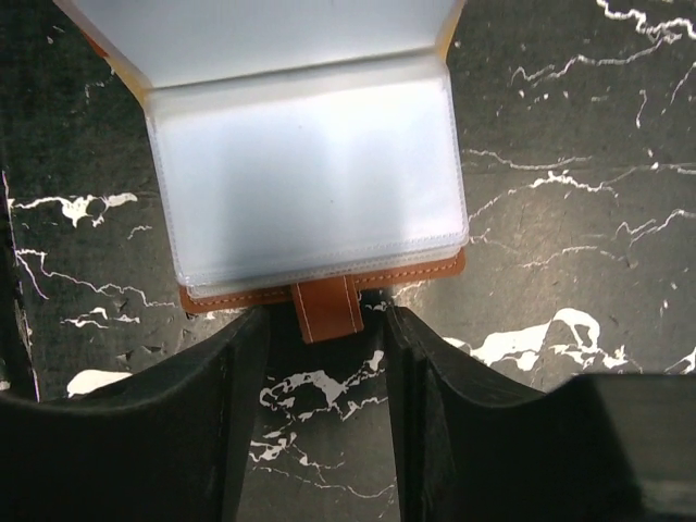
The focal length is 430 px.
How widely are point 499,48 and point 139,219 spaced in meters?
0.143

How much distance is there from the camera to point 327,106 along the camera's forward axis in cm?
12.7

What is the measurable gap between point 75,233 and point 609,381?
0.168 meters

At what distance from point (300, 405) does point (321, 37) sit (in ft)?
0.409

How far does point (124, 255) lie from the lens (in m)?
0.153

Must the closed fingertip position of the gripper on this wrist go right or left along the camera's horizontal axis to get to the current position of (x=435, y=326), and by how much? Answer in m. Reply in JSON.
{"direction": "right", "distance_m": 0.041}

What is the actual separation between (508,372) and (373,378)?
5.3 cm

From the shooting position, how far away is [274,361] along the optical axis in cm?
16.0

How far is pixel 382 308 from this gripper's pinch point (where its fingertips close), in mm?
23

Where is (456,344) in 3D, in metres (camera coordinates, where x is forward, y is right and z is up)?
(0.164, 0.041, -0.030)

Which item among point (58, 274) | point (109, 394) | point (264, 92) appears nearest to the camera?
point (109, 394)

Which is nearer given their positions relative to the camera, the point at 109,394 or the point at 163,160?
the point at 109,394

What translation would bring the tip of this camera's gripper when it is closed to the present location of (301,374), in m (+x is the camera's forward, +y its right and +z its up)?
(0.012, -0.010, -0.025)

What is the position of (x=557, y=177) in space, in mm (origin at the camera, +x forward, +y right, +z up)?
(159, 78, 33)

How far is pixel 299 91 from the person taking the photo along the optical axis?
4.97 inches

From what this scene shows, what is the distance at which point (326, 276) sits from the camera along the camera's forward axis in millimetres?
142

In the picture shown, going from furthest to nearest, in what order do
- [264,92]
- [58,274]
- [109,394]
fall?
[58,274] > [264,92] > [109,394]

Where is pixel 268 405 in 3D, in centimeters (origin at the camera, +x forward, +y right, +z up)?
(16.2, -3.1, -5.3)

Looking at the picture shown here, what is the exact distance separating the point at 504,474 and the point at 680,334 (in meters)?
0.163

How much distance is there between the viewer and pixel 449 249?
142mm

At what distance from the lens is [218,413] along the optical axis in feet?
0.273

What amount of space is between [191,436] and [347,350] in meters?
0.096

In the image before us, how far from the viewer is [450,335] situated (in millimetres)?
163

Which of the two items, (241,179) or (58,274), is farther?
(58,274)

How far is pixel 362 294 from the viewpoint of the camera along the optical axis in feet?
0.523

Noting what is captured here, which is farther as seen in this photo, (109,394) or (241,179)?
(241,179)

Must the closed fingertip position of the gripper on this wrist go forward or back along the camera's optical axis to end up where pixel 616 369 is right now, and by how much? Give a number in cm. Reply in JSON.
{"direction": "forward", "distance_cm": 1.9}
